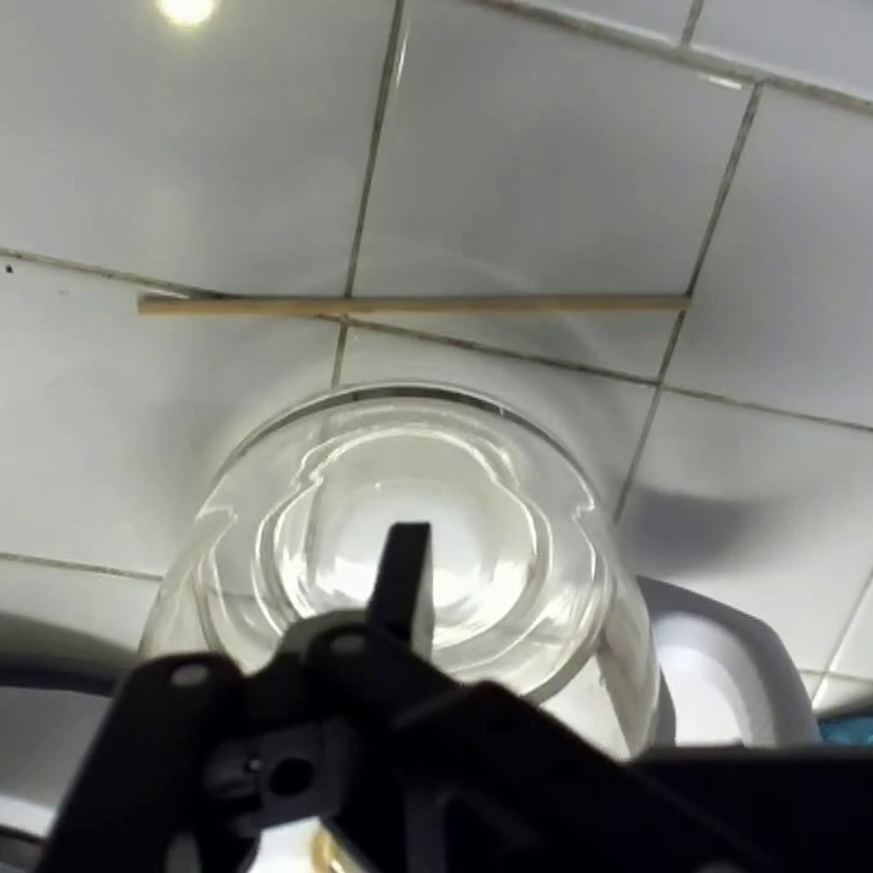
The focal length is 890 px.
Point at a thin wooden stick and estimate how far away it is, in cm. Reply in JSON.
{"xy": [417, 304], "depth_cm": 29.3}
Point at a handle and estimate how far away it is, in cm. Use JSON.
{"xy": [736, 680], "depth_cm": 29.8}
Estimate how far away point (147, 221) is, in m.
0.276
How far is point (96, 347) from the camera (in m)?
0.291
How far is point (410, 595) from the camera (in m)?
0.130
